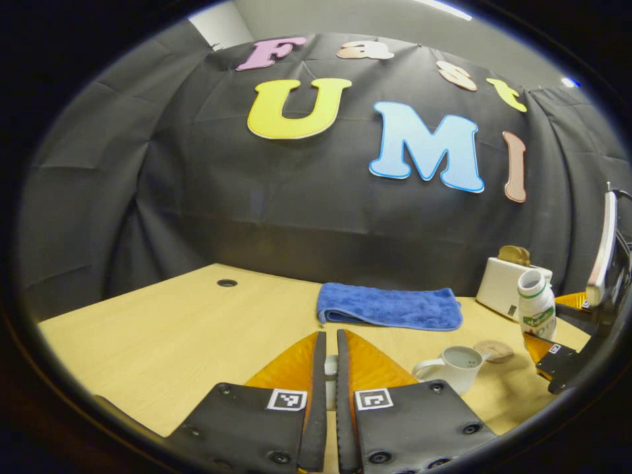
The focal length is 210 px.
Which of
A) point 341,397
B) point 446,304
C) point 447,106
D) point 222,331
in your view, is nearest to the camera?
point 341,397

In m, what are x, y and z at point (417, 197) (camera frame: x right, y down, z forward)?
(0.268, -0.119, 0.498)

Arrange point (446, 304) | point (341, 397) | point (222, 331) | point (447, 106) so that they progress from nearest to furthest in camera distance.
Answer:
point (341, 397) → point (222, 331) → point (446, 304) → point (447, 106)

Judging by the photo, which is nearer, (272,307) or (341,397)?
(341,397)

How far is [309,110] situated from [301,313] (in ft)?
1.96

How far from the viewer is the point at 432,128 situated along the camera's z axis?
480 millimetres

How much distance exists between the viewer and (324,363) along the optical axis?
0.282ft

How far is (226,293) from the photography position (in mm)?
406

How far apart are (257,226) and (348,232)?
0.24 m

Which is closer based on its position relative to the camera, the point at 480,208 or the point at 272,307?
the point at 272,307

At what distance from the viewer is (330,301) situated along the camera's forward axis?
376 millimetres

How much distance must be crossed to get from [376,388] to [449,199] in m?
0.58

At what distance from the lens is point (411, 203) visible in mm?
501

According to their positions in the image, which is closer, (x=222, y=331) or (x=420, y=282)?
(x=222, y=331)

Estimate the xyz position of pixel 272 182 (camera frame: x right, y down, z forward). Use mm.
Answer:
(-117, -165, 528)

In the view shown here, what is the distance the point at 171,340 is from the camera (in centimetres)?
20.1

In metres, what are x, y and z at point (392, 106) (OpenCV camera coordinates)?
(0.232, -0.466, 0.500)

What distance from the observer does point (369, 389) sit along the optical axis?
0.205 feet

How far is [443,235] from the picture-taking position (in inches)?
19.41

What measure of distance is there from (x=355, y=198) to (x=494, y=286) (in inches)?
18.26

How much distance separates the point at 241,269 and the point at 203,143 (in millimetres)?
456

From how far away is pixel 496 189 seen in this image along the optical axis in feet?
1.51

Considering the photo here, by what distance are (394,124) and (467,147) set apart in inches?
9.65
